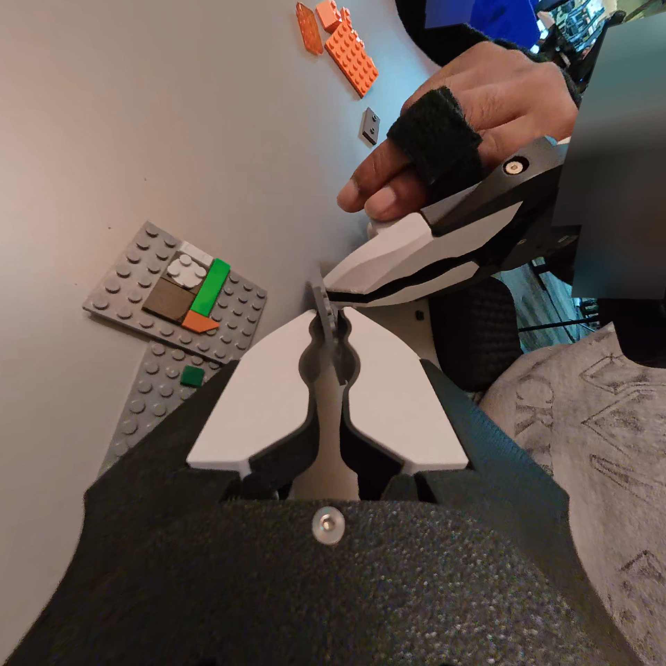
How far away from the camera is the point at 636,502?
0.549ft

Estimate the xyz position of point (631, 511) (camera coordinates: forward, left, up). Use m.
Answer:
(0.167, -0.178, -0.106)

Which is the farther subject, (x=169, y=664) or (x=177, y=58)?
(x=177, y=58)

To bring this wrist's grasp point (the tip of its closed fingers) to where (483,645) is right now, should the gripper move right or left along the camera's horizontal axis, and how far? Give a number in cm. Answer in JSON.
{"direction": "right", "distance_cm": 2.1}

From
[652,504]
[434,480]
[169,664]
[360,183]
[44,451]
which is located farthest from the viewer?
[652,504]

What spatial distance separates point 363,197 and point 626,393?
238mm

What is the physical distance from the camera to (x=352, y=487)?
0.179 metres

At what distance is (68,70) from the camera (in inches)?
4.76

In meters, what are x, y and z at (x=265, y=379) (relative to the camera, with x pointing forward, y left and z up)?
(0.085, 0.021, -0.014)

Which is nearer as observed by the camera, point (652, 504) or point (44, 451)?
point (44, 451)

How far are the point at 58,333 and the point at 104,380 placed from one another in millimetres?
23

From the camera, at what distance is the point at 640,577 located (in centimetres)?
15.2

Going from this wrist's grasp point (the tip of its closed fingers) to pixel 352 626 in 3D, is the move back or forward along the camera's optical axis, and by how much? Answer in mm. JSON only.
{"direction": "back", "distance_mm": 105}

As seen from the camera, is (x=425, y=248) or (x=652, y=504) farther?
(x=652, y=504)

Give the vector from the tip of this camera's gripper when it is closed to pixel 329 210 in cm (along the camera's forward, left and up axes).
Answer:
(6.4, 0.1, 8.2)

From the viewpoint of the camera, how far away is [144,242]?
0.407 ft

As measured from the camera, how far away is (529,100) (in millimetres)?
125

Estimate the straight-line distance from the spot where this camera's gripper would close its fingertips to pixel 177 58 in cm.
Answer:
16.4

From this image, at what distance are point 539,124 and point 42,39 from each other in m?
0.217

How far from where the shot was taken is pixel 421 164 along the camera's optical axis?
117 millimetres

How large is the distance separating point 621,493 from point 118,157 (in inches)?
13.08

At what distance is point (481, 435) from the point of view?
7.0 centimetres

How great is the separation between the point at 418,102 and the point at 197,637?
16.4 cm

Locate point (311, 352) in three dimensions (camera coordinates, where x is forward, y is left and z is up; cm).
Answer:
(9.9, 0.8, -0.7)

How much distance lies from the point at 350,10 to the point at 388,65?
58mm

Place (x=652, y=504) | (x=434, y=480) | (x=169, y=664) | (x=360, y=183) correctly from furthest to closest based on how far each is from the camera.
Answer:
(x=652, y=504), (x=360, y=183), (x=434, y=480), (x=169, y=664)

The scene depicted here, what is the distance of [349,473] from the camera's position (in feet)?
0.587
